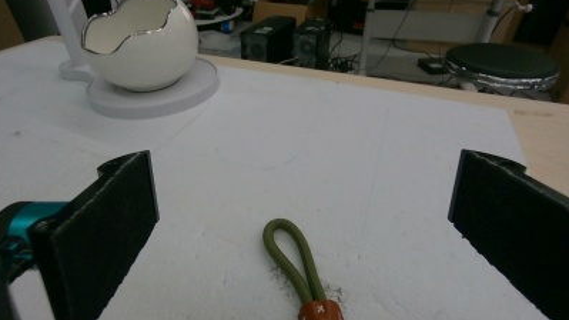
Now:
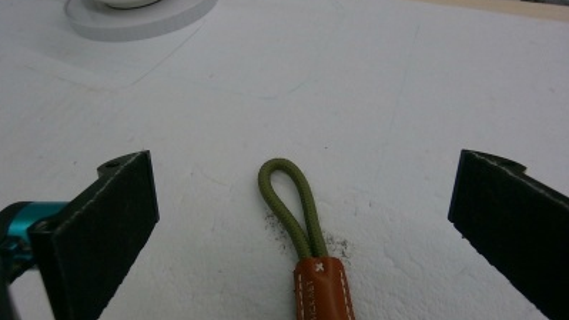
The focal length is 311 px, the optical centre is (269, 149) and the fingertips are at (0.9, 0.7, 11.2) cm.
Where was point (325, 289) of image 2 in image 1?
out of view
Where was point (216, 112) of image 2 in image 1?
[222, 180]
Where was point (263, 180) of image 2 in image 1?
[267, 237]
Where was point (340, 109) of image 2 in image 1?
[328, 177]
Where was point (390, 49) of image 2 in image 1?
[366, 128]
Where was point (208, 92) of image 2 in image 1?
[215, 163]
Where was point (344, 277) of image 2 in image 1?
[342, 318]
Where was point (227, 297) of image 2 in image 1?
out of view
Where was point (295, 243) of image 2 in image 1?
[298, 290]
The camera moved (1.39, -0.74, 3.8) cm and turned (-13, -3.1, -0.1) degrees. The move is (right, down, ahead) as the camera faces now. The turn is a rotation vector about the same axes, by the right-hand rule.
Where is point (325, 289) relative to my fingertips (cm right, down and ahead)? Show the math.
Same point in image 1: out of view, so can't triangulate
Depth by eye ~ 13.5 cm
Right of the camera = (x - centre x) * depth / focal length = (325 - 269) * 13.5 / 311 = 2.4 cm
Down from the camera = (y - centre y) * depth / focal length = (289 - 149) * 13.5 / 311 = 6.1 cm
From the fingertips = (right, down, depth) - fingertips = (2.4, 6.1, 13.5) - (0.9, 0.7, 11.2) = (1.5, 5.4, 2.3) cm
Between the fingers? no
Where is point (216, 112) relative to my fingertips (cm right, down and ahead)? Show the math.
Same point in image 1: (222, 180)
Lens distortion: small
With the camera's turn undone = (222, 180) rotated by (13, 3.1, 0.1) degrees = (239, 109)
Parallax in x = 239 - 216 = 23 px
Pixels from centre = 239 - 269 = -30 px
Depth = (focal length * move right - pixels from centre * move ahead) / parallax = (311 * 1.39 - (-30) * 3.8) / 23 = (432.29 - (-114)) / 23 = 546.29 / 23 = 23.8 cm
Right of the camera = (x - centre x) * depth / focal length = (216 - 269) * 23.8 / 311 = -4.1 cm
Down from the camera = (y - centre y) * depth / focal length = (112 - 149) * 23.8 / 311 = -2.8 cm
From the fingertips = (right, down, depth) - fingertips = (-4.1, -2.8, 23.8) - (0.9, 0.7, 11.2) = (-5.0, -3.5, 12.6) cm
Between the fingers? no
